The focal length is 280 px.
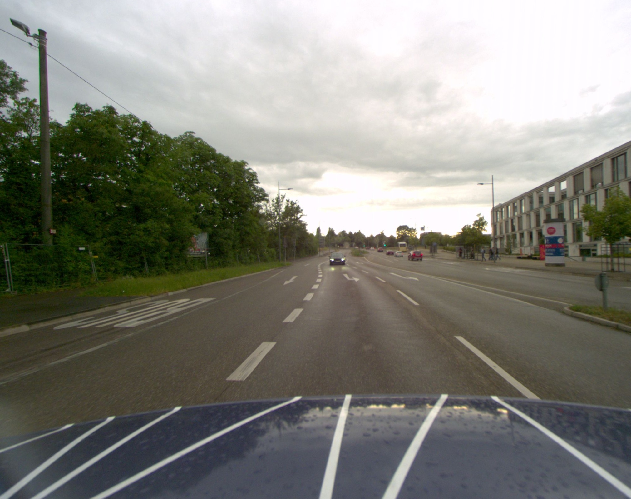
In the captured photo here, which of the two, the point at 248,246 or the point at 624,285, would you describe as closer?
the point at 624,285

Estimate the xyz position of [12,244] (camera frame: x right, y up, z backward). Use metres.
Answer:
(-12.00, 0.19, -13.00)

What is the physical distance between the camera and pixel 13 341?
23.4ft

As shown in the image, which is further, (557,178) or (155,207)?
(557,178)

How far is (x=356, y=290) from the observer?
11421 millimetres

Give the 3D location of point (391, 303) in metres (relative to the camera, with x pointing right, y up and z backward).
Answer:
(2.39, -1.66, -8.55)

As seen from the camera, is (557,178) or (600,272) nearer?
(600,272)

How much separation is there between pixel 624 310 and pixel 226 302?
1260cm

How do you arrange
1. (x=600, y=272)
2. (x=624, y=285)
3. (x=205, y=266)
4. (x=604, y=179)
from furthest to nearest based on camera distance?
(x=604, y=179) > (x=205, y=266) > (x=600, y=272) > (x=624, y=285)

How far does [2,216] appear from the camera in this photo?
14585 millimetres

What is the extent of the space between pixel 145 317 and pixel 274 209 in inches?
2031

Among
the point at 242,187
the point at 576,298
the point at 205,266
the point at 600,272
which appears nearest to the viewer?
the point at 576,298

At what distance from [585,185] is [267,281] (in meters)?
51.9

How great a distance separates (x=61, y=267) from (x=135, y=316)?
7.91m

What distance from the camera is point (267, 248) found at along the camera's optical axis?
4448 cm

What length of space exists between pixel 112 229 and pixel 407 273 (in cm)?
1807

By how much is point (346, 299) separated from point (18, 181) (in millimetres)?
16510

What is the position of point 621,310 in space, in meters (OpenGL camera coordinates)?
(8.72, -1.74, -7.08)

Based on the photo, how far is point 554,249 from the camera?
22.0 metres

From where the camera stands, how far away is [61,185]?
1879cm

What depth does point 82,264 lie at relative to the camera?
15.1 meters

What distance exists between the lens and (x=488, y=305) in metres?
7.78

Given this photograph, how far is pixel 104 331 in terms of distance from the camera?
24.5 feet
